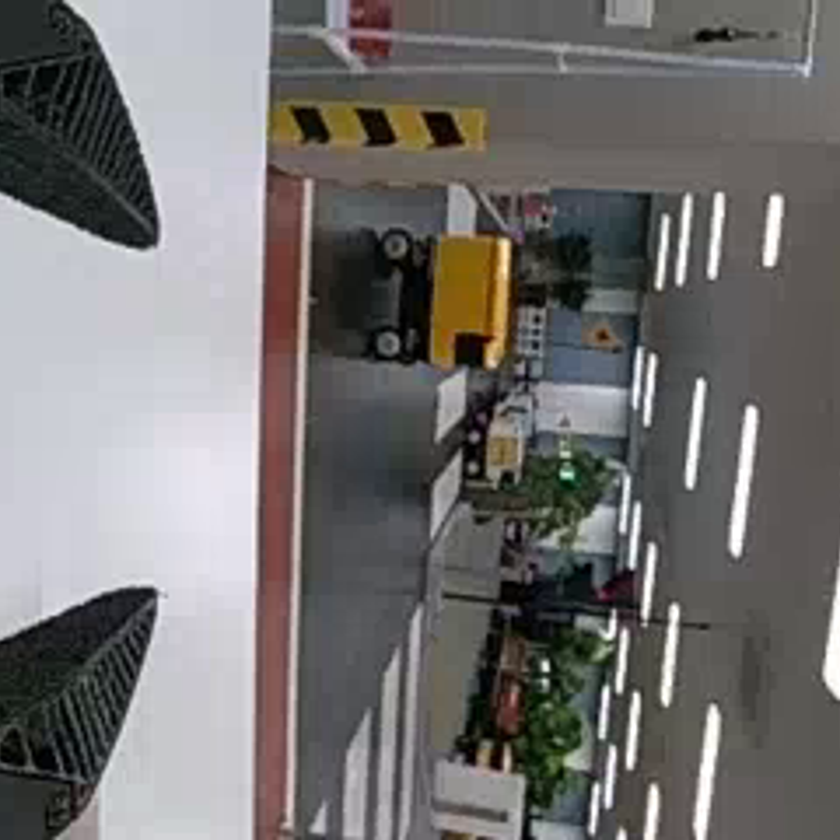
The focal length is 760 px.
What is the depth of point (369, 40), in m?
1.935
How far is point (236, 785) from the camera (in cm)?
67.8
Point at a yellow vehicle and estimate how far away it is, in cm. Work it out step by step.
Pixel: (449, 271)
Endpoints: (438, 365), (447, 236)
Apparent span = √((447 − 438)² + (365 − 236)²) = 129 px
Real span ≈ 71.2 cm
Distance = focal length × real span ÷ apparent span = 760 × 71.2 ÷ 129 = 419.5 cm
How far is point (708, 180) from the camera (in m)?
2.455
